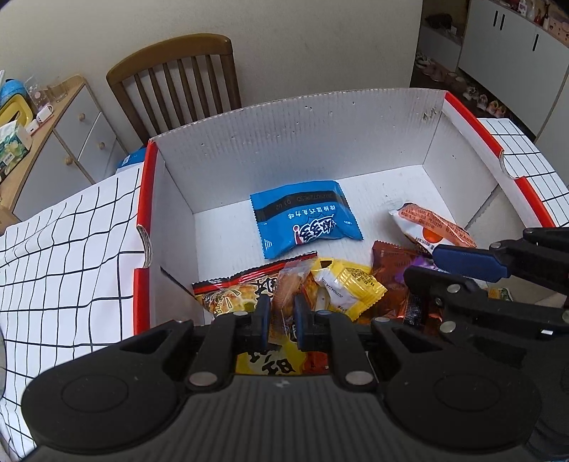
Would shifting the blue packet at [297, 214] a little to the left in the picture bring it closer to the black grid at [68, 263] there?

Yes

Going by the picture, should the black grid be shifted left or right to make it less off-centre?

Right

